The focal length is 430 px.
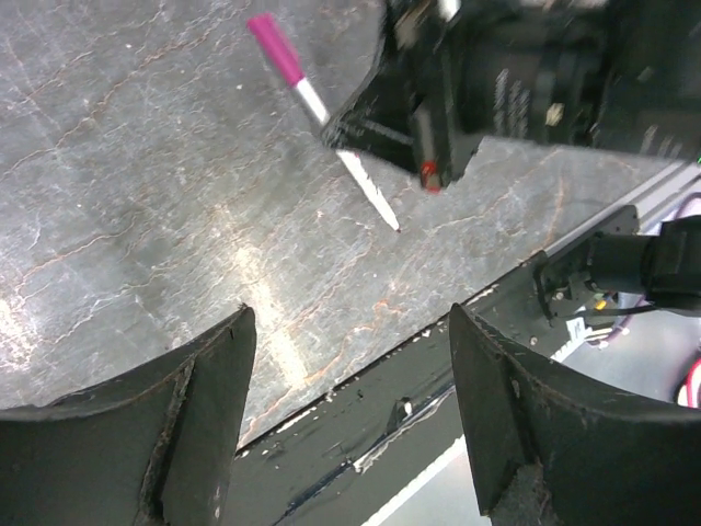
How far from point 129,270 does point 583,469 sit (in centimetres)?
24.5

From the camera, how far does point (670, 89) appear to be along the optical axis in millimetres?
144

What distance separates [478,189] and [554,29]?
0.230 meters

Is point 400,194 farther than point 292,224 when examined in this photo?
Yes

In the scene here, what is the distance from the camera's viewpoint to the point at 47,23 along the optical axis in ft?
0.708

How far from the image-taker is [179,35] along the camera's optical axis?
0.248 meters

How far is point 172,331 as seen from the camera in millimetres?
259

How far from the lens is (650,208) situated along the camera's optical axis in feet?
1.829

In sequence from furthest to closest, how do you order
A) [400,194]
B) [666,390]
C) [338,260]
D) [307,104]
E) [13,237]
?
[666,390], [400,194], [338,260], [307,104], [13,237]

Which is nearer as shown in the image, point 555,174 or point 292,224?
point 292,224

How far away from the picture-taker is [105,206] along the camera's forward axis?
0.773 feet

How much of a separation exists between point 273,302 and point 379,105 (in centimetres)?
14.5

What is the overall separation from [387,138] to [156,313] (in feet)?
0.557

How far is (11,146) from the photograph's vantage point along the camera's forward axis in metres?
0.212

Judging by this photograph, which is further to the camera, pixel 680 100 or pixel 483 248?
pixel 483 248

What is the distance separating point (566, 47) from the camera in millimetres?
158

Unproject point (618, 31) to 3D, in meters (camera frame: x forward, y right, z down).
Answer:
(0.151, 0.093, -0.083)

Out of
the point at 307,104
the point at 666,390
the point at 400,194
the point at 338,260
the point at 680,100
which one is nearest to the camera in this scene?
the point at 680,100

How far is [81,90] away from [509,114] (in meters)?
0.217

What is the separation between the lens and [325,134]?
275 mm

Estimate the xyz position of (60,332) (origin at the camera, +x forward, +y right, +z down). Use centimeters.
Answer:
(22.9, -16.0, 3.7)

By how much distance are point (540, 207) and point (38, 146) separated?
0.413 m

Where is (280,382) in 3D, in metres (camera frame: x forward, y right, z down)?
(0.299, -0.053, 0.083)
